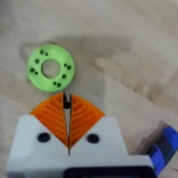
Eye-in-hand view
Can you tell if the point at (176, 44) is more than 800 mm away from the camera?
Nope.
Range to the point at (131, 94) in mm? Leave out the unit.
400
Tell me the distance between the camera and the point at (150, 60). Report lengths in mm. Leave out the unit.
393
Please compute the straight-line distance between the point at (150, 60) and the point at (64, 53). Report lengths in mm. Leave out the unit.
181
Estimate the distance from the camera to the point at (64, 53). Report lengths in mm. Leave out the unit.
333
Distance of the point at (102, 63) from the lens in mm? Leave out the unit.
373
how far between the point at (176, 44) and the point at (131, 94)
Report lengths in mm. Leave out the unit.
137
